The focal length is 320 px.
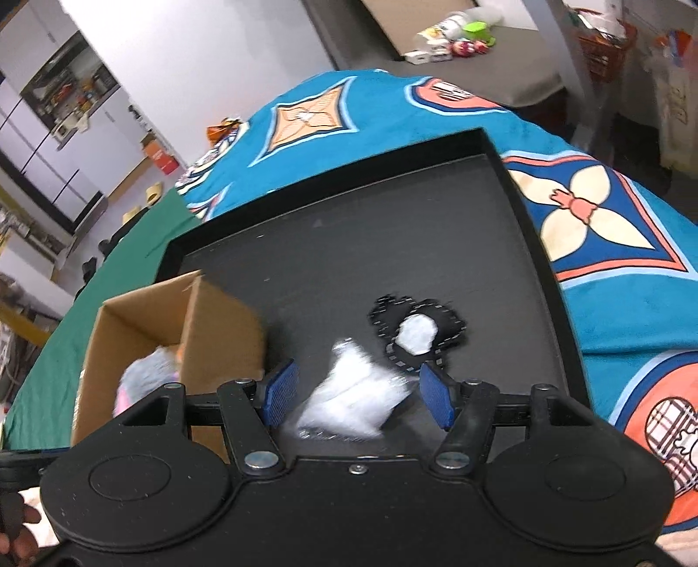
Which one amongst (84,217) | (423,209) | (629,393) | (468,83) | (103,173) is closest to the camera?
(629,393)

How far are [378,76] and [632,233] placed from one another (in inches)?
17.87

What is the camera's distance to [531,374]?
0.612ft

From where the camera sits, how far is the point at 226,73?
1.12 meters

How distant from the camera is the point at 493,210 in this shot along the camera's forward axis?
251 mm

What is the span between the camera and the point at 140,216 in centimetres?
108.0

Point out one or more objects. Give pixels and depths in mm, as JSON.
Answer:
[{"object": "box", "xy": [144, 314], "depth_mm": 249}, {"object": "white fluffy bag", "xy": [353, 401], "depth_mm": 194}, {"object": "tray floor", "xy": [349, 244], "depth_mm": 290}, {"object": "blue patterned blanket", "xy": [611, 209], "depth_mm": 210}]

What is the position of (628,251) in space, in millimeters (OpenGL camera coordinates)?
(214, 29, -190)

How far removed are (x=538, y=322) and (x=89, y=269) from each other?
2.20 m

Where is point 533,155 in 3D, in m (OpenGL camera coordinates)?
(0.169, 0.128, -0.263)

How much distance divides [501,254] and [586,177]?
12.2cm

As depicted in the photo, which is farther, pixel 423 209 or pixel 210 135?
pixel 210 135

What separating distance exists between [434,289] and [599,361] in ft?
0.45

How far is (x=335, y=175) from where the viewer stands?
30.6cm

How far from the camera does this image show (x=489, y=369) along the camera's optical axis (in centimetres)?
19.9

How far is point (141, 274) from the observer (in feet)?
1.44

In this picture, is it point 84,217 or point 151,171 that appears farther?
point 84,217

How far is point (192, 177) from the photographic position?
0.53 meters
